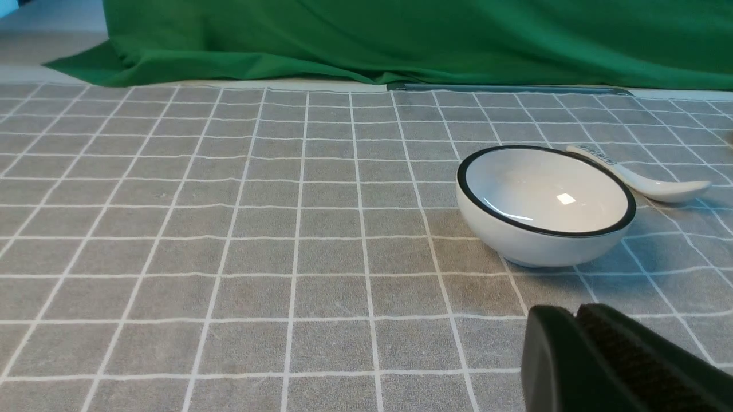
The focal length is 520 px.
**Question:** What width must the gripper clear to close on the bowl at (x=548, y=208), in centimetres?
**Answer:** 11.0 cm.

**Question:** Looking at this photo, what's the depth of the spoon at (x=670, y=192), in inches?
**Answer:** 16.5 in.

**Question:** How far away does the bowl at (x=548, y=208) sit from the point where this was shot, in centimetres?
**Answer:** 38.0 cm.

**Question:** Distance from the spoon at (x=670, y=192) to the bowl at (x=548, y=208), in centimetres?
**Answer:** 11.8 cm.

